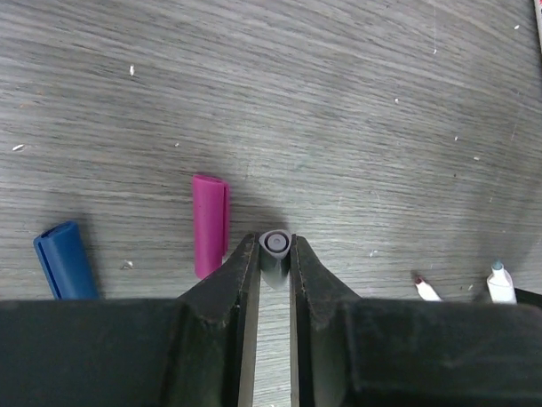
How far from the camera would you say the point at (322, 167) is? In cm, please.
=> 15
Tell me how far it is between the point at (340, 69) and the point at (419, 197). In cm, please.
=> 8
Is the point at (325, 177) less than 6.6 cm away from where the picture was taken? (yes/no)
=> no
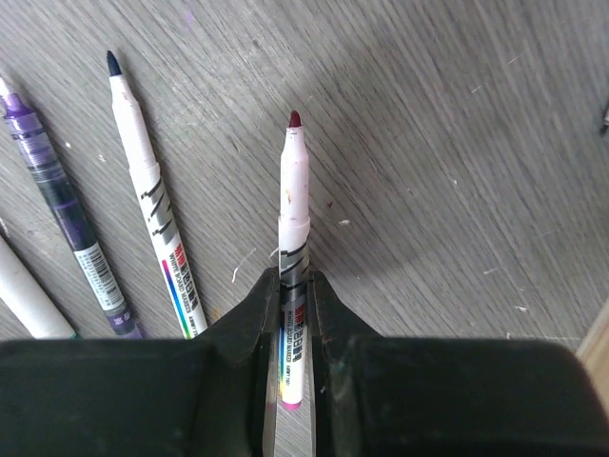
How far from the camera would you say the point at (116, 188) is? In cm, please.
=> 14
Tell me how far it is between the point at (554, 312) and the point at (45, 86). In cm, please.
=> 21
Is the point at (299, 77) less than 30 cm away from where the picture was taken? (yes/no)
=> yes
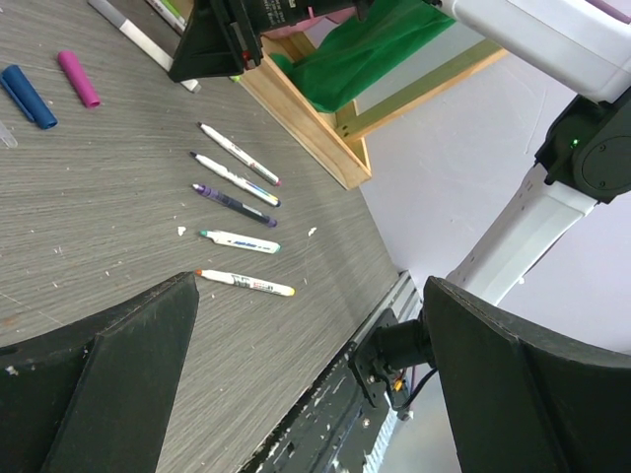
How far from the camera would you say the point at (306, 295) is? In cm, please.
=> 47
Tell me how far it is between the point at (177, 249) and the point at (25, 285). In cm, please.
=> 12
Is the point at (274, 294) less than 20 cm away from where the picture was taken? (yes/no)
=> no
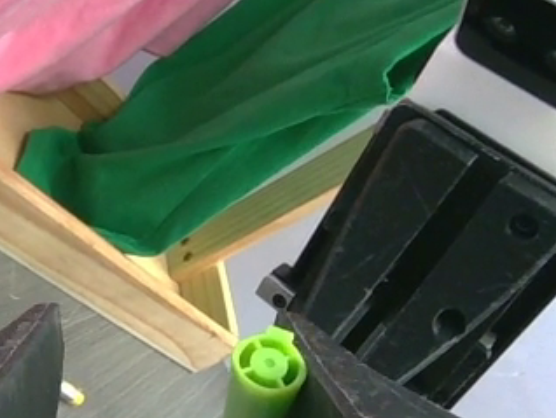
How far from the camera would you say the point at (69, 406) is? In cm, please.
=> 45
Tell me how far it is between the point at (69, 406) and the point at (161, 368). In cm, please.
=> 15
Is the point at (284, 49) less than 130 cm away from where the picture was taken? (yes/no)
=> yes
